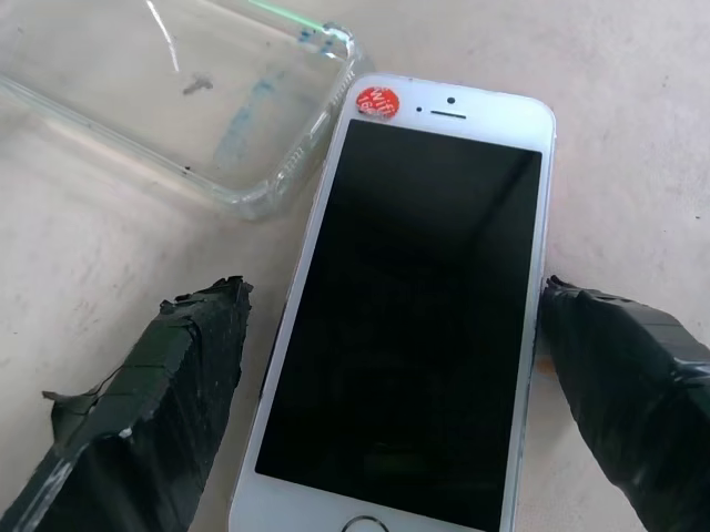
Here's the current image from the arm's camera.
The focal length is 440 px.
Q1. How far away does the black screen at x=411, y=310 sit from the point where this was shot?
a) 9.6cm
b) 14.5cm
A1. a

Q2. distance camera point x=489, y=423
a) 4.9cm
b) 8.8cm
A2. b

Q3. If I'm looking through this camera, how far away is point x=594, y=182?
a) 11.7cm
b) 25.7cm
A3. a

Q4. I need the actual distance from the black screen at x=411, y=310 to point x=567, y=137, not the on-screen one.
a) 7.1cm
b) 3.5cm
c) 14.5cm
A4. a

